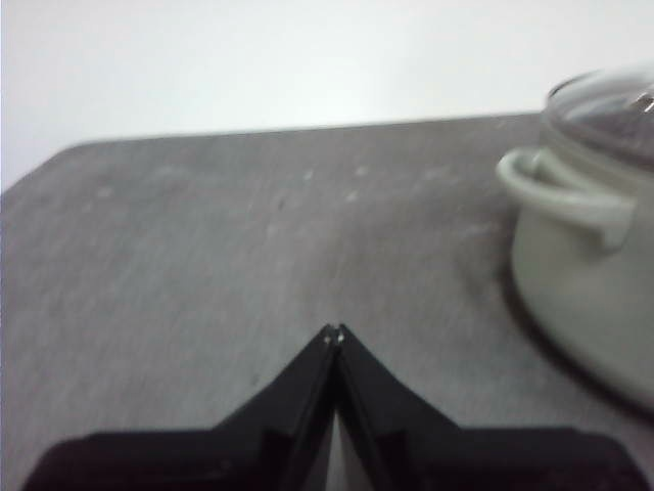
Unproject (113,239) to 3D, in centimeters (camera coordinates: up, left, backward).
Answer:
(0.6, 21.1, -44.5)

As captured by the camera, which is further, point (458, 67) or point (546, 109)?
point (458, 67)

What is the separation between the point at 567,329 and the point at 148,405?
0.240m

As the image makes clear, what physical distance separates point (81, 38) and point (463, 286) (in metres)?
0.633

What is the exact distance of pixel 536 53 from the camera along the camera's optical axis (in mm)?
690

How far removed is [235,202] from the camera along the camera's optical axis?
1.657ft

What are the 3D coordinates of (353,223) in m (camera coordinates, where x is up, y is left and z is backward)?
(0.022, -0.018, -0.451)

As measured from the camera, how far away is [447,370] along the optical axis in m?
0.284

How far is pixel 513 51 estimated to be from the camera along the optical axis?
2.252 feet

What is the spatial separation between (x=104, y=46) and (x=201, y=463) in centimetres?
75.0

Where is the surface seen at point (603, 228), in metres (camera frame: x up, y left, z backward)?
(0.008, -0.118, -0.204)

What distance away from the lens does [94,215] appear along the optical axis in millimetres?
491

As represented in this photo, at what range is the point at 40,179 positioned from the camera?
1.942ft

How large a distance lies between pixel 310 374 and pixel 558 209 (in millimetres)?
155

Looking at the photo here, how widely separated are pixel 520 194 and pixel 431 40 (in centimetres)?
53.3

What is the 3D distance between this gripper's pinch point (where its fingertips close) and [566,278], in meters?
0.165

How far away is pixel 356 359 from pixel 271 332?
222 mm

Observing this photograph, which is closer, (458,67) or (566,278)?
(566,278)

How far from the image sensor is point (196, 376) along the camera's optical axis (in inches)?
11.39

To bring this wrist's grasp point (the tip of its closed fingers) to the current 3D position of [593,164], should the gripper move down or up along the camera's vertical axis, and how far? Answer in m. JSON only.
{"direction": "up", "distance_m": 0.065}

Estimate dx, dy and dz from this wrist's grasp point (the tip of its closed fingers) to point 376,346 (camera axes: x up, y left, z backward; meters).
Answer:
(-0.039, -0.027, -0.172)

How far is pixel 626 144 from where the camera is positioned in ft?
0.674

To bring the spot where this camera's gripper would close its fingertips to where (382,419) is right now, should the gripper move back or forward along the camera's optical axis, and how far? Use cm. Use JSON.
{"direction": "back", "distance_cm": 5.2}

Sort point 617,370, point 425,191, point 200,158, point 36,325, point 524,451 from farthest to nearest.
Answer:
point 200,158
point 425,191
point 36,325
point 617,370
point 524,451

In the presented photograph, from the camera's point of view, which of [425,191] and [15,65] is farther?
[15,65]

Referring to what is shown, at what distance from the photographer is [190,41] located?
2.175 ft

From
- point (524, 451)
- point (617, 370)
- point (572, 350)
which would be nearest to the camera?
point (524, 451)
